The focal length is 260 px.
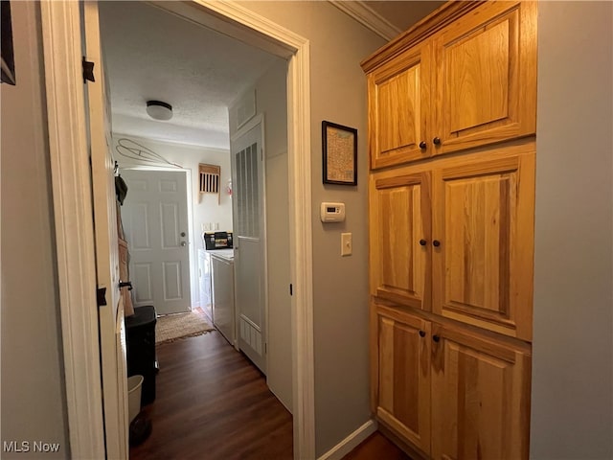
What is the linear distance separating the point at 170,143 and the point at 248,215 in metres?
2.32

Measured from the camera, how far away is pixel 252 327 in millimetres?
2338

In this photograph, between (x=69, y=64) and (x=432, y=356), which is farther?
(x=432, y=356)

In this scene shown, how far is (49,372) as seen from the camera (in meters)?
0.76

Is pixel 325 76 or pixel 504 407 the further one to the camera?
pixel 325 76

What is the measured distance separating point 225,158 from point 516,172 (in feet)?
13.1

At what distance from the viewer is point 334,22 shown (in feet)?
4.45

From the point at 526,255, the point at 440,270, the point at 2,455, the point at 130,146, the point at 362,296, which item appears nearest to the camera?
the point at 2,455

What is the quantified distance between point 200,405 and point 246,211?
152cm

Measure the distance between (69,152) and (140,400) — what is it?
1732 mm

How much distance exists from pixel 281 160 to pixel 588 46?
1429 mm

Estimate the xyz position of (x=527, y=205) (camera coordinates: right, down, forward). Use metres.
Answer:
(0.78, -0.09, 0.92)

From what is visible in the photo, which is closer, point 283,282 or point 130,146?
point 283,282

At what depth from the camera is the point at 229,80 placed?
2092 millimetres

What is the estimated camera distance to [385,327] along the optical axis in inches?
57.8

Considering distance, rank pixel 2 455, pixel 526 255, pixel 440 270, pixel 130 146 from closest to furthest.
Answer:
pixel 2 455, pixel 526 255, pixel 440 270, pixel 130 146

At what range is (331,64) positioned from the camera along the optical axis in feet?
4.44

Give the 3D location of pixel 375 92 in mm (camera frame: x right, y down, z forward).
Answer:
(379, -750, 1431)

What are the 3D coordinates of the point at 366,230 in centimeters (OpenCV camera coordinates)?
(35, 0, 153)

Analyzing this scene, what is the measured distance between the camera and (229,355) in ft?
8.55

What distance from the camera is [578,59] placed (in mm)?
782

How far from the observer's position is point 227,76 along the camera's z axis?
6.63 ft

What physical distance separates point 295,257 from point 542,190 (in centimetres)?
98
